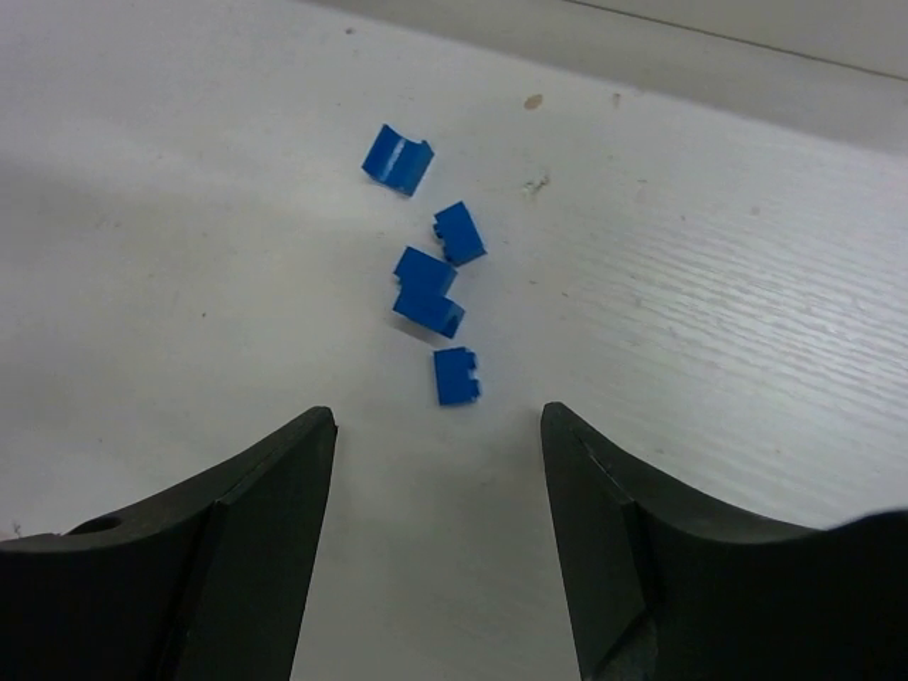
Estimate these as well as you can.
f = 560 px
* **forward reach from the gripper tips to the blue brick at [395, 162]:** 7.2cm.
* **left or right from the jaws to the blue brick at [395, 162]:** Left.
